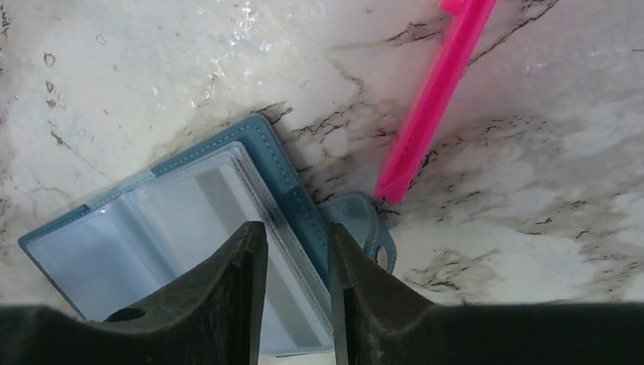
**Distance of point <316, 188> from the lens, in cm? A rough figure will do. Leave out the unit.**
16

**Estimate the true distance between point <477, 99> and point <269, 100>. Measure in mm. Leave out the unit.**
68

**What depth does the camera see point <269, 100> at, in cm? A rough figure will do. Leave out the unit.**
15

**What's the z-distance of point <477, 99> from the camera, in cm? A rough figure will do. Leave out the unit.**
13

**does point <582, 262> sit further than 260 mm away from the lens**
nope

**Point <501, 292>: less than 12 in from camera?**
yep

